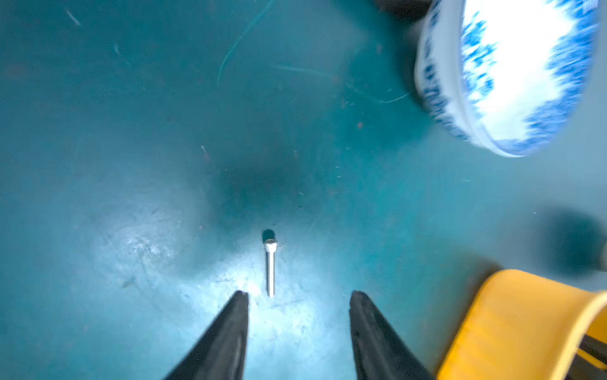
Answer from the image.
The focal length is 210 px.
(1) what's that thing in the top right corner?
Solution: It looks like a white bowl or dish with a blue pattern.
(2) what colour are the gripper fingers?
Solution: black or dark grey
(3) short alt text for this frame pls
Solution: Gripper above small metal pin on scuffed tabletop
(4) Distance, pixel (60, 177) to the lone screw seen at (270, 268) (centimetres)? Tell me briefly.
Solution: Estimated: 11.2 cm.
